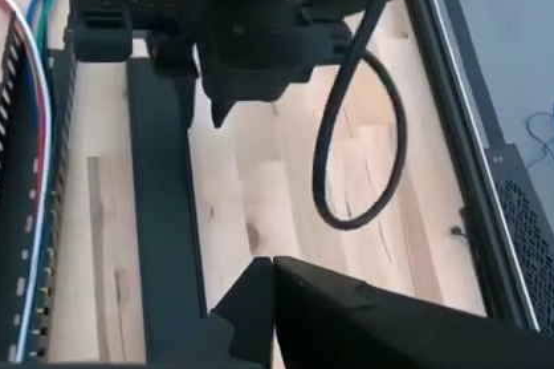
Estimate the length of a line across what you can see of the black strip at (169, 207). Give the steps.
Physical span: about 4.9 cm
Endpoints: (137, 210), (194, 206)
Apparent span = sqrt((194 - 137)^2 + (210 - 206)^2) = 57 px
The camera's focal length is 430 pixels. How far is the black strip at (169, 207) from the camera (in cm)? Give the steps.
Depth = focal length * physical span / apparent span = 430 * 4.9 / 57 = 37.0 cm
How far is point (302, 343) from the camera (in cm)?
8.3
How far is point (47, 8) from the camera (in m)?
0.400
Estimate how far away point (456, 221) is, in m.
0.424
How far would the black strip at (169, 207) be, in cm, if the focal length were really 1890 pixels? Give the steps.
Depth = focal length * physical span / apparent span = 1890 * 4.9 / 57 = 162.5 cm
